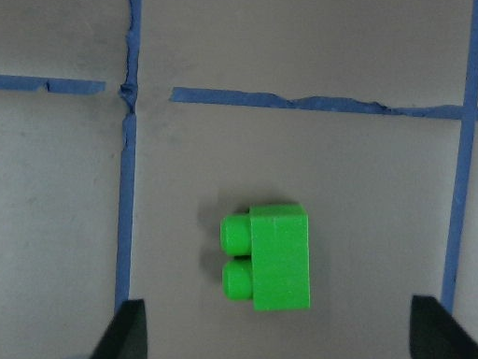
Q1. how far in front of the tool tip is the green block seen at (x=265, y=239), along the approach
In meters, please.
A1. 0.119

